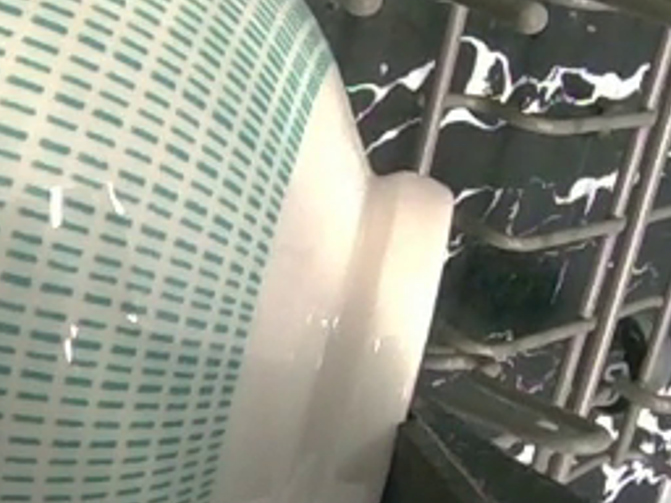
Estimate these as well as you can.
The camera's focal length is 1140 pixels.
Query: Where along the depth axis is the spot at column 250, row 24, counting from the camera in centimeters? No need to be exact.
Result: approx. 12 centimetres
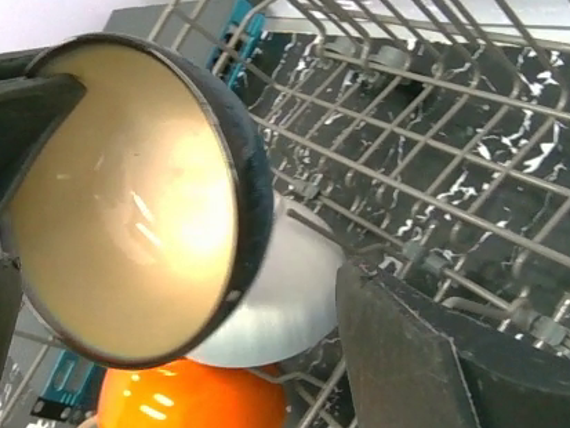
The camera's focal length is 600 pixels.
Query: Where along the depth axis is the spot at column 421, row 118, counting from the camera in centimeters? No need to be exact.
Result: approx. 44 centimetres
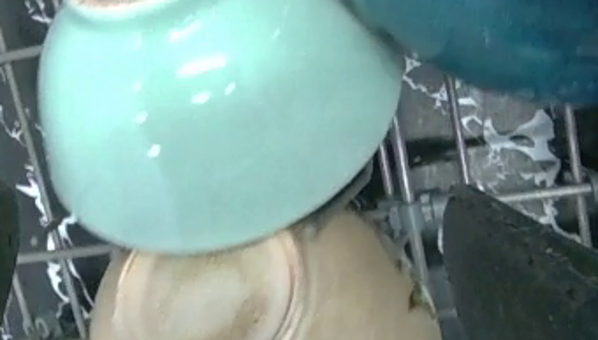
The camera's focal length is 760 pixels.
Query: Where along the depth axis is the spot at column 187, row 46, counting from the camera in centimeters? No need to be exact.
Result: approx. 20 centimetres
